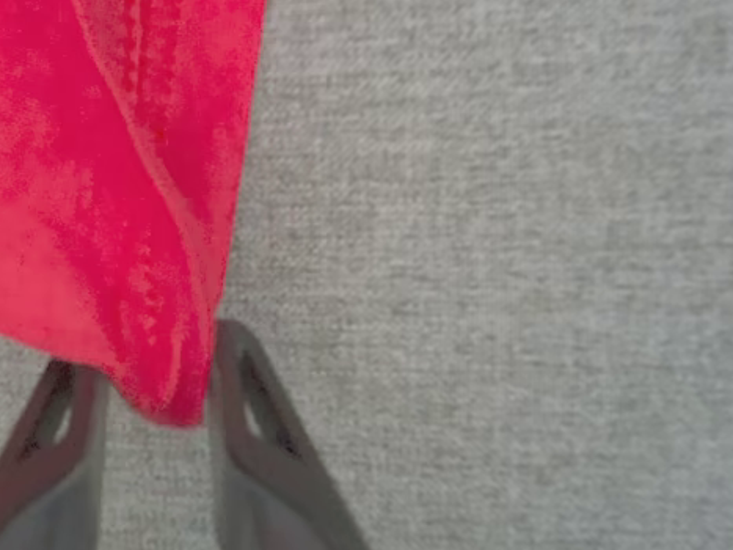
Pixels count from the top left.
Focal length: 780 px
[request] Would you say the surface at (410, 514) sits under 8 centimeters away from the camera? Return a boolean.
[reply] False
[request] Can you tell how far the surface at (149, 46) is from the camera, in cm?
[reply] 10.9 centimeters.
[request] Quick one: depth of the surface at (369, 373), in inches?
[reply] 4.9 inches.
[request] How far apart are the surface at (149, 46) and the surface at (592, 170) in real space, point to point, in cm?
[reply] 6.6 centimeters.
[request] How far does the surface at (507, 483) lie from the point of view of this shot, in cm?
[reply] 12.8 centimeters.
